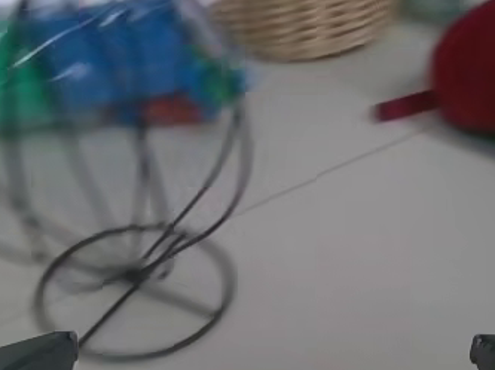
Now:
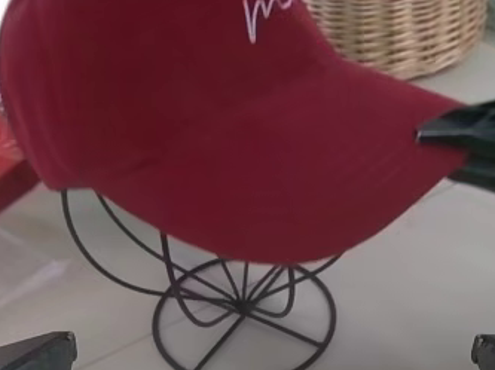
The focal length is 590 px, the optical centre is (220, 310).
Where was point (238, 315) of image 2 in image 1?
[129, 287]
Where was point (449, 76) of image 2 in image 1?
[359, 55]
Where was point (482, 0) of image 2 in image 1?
out of view
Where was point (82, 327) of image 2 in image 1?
out of view
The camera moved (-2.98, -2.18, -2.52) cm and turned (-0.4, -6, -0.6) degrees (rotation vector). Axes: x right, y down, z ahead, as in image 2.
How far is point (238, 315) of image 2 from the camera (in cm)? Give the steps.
Same point in image 1: (129, 287)
Lens distortion: small
Without the rotation = (129, 287) rotated by (0.4, 6, 0.6) degrees = (192, 283)
Shift in x = 192 − 238 = -46 px
Pixels from centre = 192 − 220 = -28 px
Depth = (focal length × move right − pixels from centre × move ahead) ÷ shift = (590 × (-2.98) − (-28) × (-2.52)) ÷ (-46) = (-1758.2 − 70.56) ÷ (-46) = -1828.76 ÷ (-46) = 39.8 cm
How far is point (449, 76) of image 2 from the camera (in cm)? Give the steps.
Same point in image 1: (359, 55)
Lens distortion: small
Without the rotation = (359, 55) rotated by (0.4, 6, 0.6) degrees = (429, 44)
Shift in y = 44 − 76 = -32 px
Pixels from centre = 44 − 310 = -266 px
Depth = (focal length × move down − pixels from centre × move ahead) ÷ shift = (590 × (-2.18) − (-266) × (-2.52)) ÷ (-32) = (-1286.2 − 670.32) ÷ (-32) = -1956.52 ÷ (-32) = 61.1 cm
